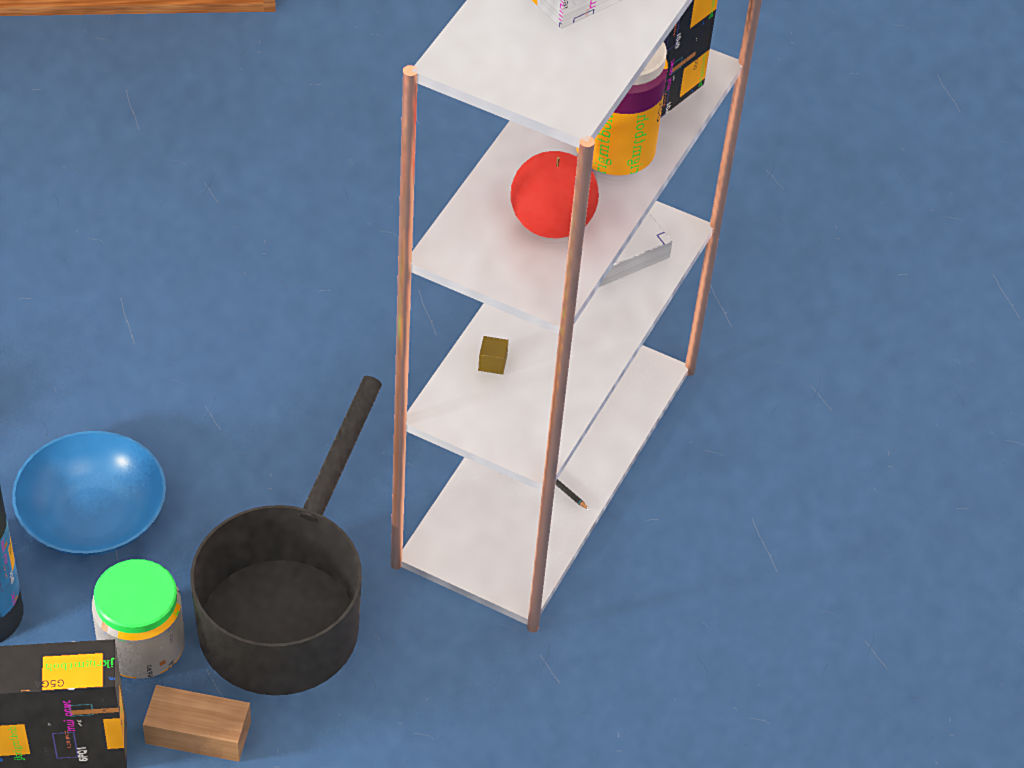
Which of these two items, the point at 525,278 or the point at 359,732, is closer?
the point at 525,278

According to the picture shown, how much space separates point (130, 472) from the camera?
251.4 cm

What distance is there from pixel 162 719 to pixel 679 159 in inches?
29.11

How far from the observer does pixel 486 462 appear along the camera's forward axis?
2.27 m

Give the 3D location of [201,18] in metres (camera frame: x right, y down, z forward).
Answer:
(-0.393, -0.463, 2.987)

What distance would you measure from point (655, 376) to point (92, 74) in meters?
0.82

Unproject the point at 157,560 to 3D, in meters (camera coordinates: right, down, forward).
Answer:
(-0.370, 0.184, 2.464)

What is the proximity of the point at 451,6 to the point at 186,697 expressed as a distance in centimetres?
108.9

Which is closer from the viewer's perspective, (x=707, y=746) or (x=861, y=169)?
(x=707, y=746)

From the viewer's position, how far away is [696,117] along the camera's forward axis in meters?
2.24

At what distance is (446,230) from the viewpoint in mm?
2133

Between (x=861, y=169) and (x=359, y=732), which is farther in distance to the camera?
(x=861, y=169)

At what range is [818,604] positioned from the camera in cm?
247.4

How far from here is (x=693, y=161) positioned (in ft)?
9.43

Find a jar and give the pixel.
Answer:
(140, 617)

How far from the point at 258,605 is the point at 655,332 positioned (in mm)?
579

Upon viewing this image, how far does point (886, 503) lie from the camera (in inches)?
100.88

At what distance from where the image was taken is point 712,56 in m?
2.30
